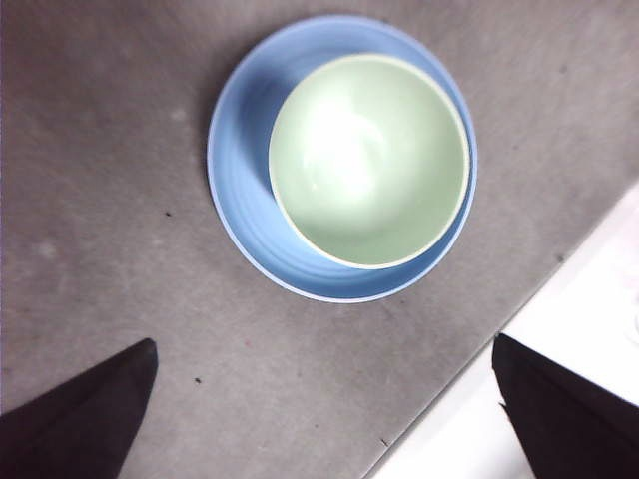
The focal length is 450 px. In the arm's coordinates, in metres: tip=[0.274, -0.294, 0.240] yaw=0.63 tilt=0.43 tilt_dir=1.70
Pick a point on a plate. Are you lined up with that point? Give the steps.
Plate: at (240, 150)
Where the gripper would land: (265, 284)
Gap right in the image ≈ -0.019 m
Gap up in the image ≈ 0.097 m
Image right, in the arm's axes = (cos(yaw), sin(yaw)) = (cos(0.63), sin(0.63)) = (0.808, 0.589)
Image up, in the arm's axes = (-sin(yaw), cos(yaw)) = (-0.589, 0.808)
Move = gap right · image right + gap up · image up = -0.019 · (0.808, 0.589) + 0.097 · (-0.589, 0.808) = (-0.072, 0.067) m
Goal = tip + move = (0.274, -0.294) + (-0.072, 0.067) = (0.202, -0.227) m
Length of the move = √((-0.072)² + 0.067²) = 0.098 m
Lined up (within 0.02 m)? 0.098 ≥ 0.02, so no
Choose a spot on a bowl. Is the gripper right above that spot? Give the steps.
Bowl: at (367, 160)
Where the gripper would land: (265, 284)
Gap right in the image ≈ 0.078 m
Gap up in the image ≈ 0.095 m
Image right, in the arm's axes = (cos(yaw), sin(yaw)) = (cos(0.63), sin(0.63)) = (0.808, 0.589)
Image up, in the arm's axes = (-sin(yaw), cos(yaw)) = (-0.589, 0.808)
Move = gap right · image right + gap up · image up = 0.078 · (0.808, 0.589) + 0.095 · (-0.589, 0.808) = (0.007, 0.123) m
Goal = tip + move = (0.274, -0.294) + (0.007, 0.123) = (0.281, -0.171) m
Length of the move = √(0.007² + 0.123²) = 0.123 m
Lined up (within 0.02 m)? 0.123 ≥ 0.02, so no
